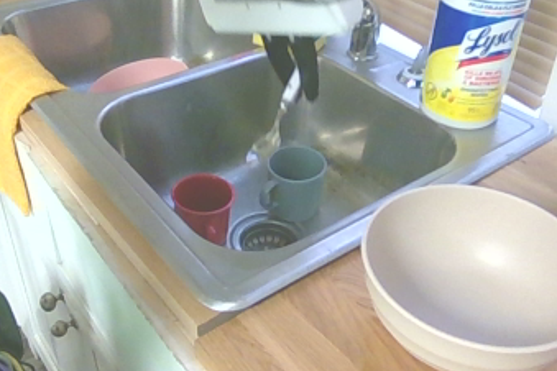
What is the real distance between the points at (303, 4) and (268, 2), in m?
0.045
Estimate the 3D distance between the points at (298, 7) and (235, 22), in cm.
10.0
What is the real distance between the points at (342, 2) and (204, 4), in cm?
18.9
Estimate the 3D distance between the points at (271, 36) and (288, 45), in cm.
2.2
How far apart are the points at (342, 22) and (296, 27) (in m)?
0.062
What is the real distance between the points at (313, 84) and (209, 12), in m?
0.147
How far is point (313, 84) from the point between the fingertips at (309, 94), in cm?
2.3
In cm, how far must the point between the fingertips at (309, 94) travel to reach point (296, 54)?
6.6
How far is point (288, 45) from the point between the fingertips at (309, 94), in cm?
7.8
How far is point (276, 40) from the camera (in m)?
0.727
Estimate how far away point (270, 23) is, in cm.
70.4
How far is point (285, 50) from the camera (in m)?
0.734
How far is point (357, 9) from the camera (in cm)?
64.3
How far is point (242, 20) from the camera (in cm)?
73.0
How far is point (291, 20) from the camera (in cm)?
68.1
